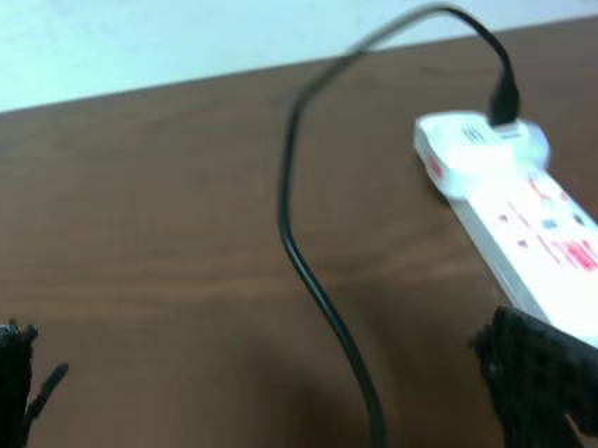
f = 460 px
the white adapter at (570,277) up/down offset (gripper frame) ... Down: 6.8 cm
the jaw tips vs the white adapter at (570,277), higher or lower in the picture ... Lower
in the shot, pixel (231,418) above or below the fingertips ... Below
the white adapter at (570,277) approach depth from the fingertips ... 12.7 cm
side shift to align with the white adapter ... Right: 17.2 cm
